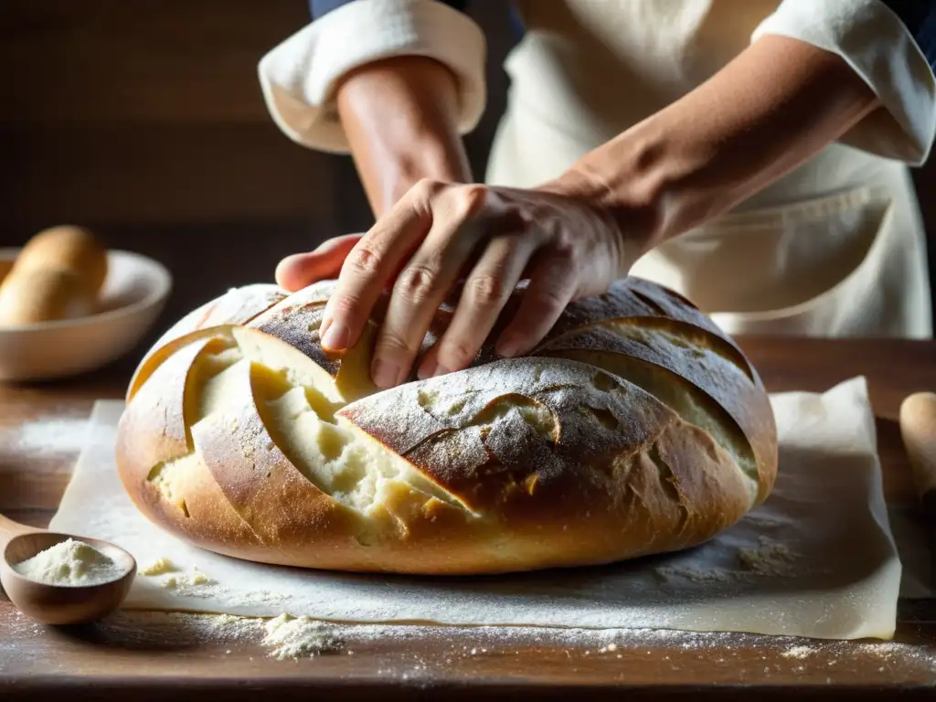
Question: Let me check the distance from the parchment paper at (700, 587) to the bread loaf at (450, 438). Say it as you would aloud.
Answer: Fourteen centimetres.

Question: What's the camera depth reading for the parchment paper at (700, 587)? Say it as you would aloud.
Answer: Eighty-five centimetres.

Question: How far does pixel (431, 305) sit from pixel (880, 68)? Say it as you would aloud.
Answer: Thirty-one centimetres.

Question: Of the two, the bread loaf at (450, 438) and pixel (671, 142), which one is farther back?
Answer: Pixel (671, 142).

Question: Depth estimate for pixel (431, 305), please. Say it as you would aloud.
Answer: Eighty-six centimetres.

Question: Depth of pixel (876, 105) from the viewer? Say it as you would aloud.
Answer: One hundred centimetres.

